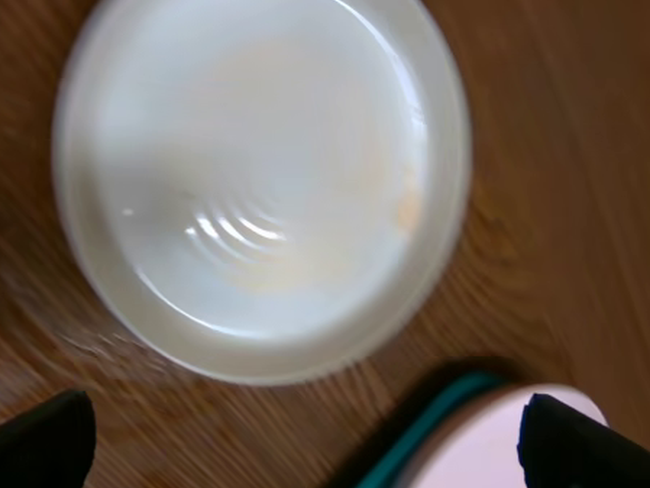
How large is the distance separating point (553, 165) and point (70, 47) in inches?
11.23

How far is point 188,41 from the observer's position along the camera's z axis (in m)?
0.186

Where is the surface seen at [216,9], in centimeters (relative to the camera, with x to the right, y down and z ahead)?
(-4.4, -9.5, 18.9)

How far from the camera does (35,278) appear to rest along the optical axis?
6.87 inches

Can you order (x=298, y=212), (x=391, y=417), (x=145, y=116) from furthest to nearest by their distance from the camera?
(x=391, y=417) → (x=298, y=212) → (x=145, y=116)

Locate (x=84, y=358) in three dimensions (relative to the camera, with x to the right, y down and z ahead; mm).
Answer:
(-98, 47, 188)

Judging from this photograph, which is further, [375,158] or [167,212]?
[375,158]

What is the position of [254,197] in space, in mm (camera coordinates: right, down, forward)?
(-32, -21, 212)

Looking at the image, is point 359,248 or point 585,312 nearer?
point 359,248

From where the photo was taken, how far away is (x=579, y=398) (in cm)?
30.6

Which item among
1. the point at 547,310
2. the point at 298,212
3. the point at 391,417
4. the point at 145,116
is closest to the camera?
the point at 145,116

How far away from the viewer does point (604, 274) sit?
363mm

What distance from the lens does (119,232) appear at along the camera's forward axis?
0.603 ft

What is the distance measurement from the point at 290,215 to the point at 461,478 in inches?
8.14

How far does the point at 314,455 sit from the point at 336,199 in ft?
0.455

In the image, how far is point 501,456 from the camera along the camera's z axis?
12.29 inches

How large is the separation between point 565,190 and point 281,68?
0.220m

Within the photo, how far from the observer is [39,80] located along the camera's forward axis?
6.53 inches

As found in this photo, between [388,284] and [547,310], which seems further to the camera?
[547,310]

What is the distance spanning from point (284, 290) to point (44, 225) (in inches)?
4.16

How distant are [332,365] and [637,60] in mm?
312

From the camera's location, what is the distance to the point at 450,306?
28.7 cm

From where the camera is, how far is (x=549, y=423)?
0.086 metres
